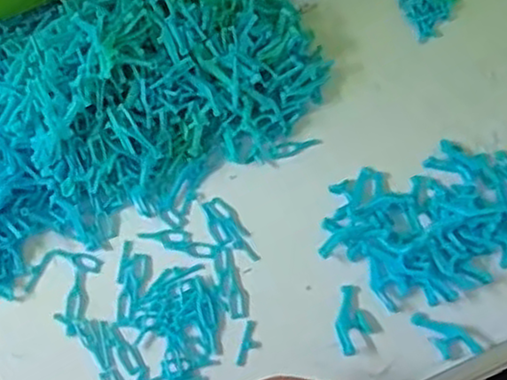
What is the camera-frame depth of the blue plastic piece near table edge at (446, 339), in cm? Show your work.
Opposite edges: (411, 318), (483, 351)
Physical size across the line of sight ~ 5.8 cm
Apparent size = sqrt((483 - 411)**2 + (351 - 318)**2) = 79 px
Focal length ~ 710 px
Distance from the camera = focal length * physical size / apparent size = 710 * 5.8 / 79 = 52.1 cm
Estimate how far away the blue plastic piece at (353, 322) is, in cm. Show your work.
Opposite edges: (351, 285), (346, 355)
Physical size across the line of sight ~ 5.2 cm
Apparent size = sqrt((351 - 346)**2 + (355 - 285)**2) = 70 px
Distance from the camera = focal length * physical size / apparent size = 710 * 5.2 / 70 = 52.7 cm
